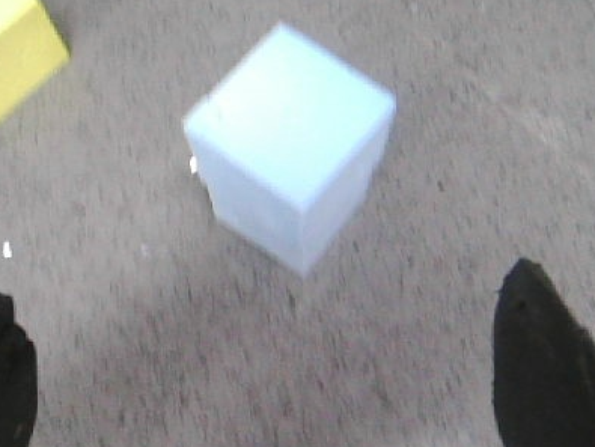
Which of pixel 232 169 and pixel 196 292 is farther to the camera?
pixel 196 292

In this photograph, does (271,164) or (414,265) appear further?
(414,265)

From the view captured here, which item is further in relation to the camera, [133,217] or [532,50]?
[532,50]

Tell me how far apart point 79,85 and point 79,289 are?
0.396ft

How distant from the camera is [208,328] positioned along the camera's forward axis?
1.233 ft

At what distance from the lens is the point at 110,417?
361 mm

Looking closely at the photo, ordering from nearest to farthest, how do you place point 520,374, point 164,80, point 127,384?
1. point 520,374
2. point 127,384
3. point 164,80

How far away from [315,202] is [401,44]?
0.617 ft

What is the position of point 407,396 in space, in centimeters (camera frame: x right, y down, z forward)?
(5.3, 8.4, 36.6)

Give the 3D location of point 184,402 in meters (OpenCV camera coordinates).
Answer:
(-0.055, 0.087, 0.364)

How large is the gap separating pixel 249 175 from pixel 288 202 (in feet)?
0.061

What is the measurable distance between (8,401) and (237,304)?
0.933ft

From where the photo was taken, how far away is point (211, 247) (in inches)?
15.32

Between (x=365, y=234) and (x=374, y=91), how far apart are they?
121 millimetres

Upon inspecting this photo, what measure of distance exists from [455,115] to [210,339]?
0.184m

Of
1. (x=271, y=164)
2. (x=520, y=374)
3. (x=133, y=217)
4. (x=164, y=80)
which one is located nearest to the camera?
(x=520, y=374)

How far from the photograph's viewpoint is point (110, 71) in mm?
423

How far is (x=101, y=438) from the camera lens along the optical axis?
0.358 metres

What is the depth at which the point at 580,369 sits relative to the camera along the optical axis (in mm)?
88

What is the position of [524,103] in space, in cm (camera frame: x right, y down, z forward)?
(12.8, -6.8, 41.9)

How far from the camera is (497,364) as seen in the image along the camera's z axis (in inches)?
4.35

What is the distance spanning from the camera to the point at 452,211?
1.303 ft

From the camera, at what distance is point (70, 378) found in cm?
36.7
